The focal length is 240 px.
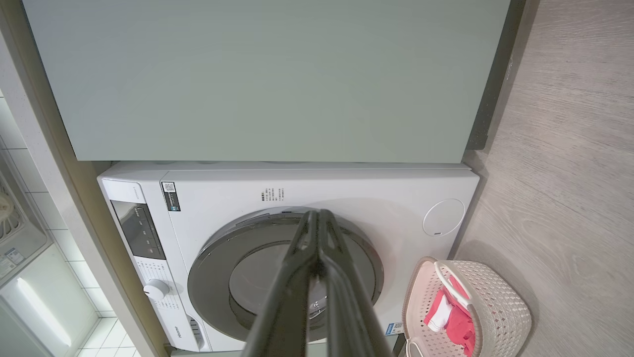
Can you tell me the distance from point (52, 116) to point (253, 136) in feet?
1.201

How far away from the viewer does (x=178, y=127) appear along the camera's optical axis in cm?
45.7

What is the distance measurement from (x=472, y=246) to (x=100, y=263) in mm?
955

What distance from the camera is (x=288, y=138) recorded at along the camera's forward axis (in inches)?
19.46

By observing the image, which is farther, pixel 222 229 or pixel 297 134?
pixel 222 229

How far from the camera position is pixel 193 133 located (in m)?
0.466

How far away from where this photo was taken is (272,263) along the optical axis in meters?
0.626

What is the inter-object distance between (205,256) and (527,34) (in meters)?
0.846

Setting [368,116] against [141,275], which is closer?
[368,116]

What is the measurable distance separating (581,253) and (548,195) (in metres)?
0.118

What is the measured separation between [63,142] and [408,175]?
71.8 cm

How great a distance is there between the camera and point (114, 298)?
24.68 inches

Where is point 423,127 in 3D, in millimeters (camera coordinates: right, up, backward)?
(225, 156, -520)

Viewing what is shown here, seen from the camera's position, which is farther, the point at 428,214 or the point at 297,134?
the point at 428,214

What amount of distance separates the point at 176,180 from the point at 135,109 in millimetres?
145

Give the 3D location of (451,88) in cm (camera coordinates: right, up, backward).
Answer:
(27.2, 22.7, -49.0)

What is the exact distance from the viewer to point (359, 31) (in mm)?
423

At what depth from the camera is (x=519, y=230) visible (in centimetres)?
52.0

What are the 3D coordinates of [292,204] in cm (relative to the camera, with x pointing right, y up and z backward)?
(-5.8, -1.0, -55.0)

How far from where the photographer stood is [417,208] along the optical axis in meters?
0.604

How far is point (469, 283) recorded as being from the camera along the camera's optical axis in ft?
1.675
